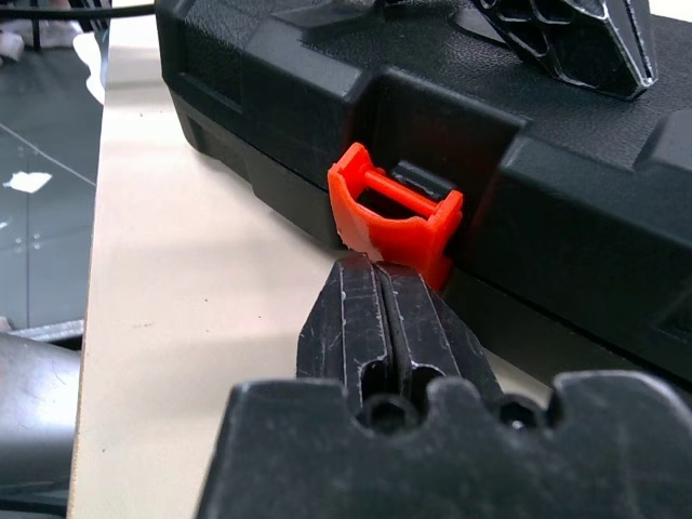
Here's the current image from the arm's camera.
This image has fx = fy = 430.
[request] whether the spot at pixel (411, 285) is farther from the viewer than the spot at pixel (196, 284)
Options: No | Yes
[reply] No
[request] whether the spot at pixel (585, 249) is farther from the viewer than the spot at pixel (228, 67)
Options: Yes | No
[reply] No
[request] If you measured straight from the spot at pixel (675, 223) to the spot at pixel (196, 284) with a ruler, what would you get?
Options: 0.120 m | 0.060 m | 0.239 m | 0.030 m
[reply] 0.120 m
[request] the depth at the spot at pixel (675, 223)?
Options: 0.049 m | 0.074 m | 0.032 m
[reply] 0.074 m
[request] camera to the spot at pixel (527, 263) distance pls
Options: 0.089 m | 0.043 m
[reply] 0.089 m
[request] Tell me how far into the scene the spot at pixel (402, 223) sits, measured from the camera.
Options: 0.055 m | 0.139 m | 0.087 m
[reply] 0.087 m
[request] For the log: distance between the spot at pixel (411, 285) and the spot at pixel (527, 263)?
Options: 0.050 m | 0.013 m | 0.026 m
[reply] 0.026 m
